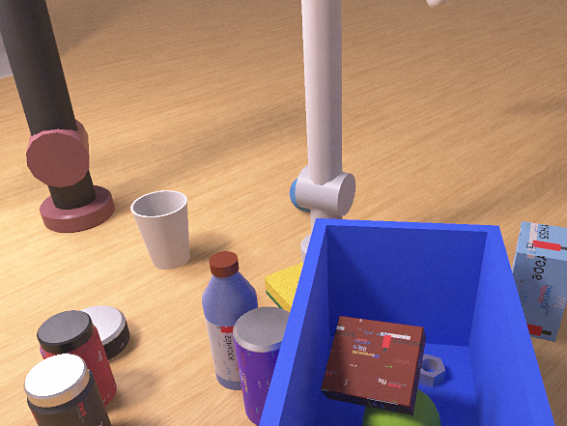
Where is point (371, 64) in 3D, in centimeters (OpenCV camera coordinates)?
(29.5, -49.7, 180.5)

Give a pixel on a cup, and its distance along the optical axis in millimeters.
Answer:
[165, 228], 790 millimeters

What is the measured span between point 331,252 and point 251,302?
112 mm

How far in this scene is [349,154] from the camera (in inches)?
46.36

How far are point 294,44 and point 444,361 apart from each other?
1.716 meters

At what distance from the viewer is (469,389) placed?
0.584 m

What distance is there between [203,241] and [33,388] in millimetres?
445

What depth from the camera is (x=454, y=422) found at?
1.796 feet

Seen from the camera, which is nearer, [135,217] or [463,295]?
[463,295]

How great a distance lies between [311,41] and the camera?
649 millimetres

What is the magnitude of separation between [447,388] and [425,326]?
0.265ft

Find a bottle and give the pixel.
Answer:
[225,312]

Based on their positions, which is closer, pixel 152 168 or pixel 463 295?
pixel 463 295

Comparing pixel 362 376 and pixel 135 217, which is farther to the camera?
pixel 135 217

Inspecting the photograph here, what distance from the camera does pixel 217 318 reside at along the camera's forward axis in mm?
560

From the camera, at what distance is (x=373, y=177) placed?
3.513ft

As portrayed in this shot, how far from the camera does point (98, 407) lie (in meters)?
0.516

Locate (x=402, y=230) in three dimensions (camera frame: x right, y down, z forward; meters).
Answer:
(0.130, 0.019, 0.579)

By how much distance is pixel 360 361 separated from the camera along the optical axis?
48.3 centimetres
